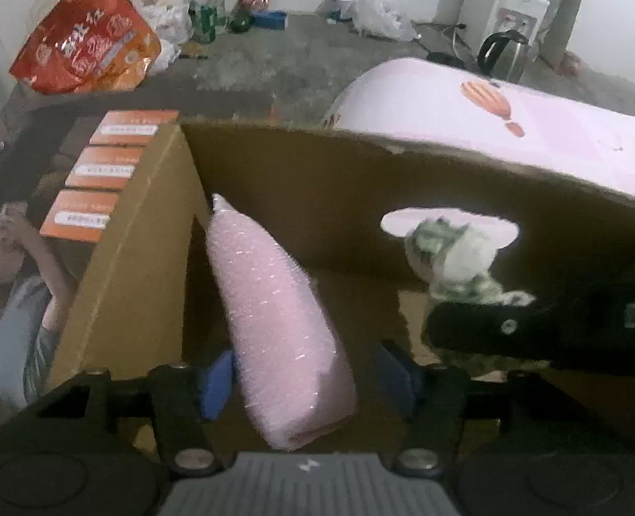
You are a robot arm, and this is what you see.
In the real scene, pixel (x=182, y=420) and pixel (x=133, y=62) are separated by 127.9 centimeters, point to point.
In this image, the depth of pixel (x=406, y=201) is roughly 18.1 centimeters.
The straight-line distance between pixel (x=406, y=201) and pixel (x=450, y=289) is 6.5 centimeters.
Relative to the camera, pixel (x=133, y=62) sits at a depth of 101.1 centimeters.
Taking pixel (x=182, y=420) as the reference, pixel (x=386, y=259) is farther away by 15.2 centimeters.
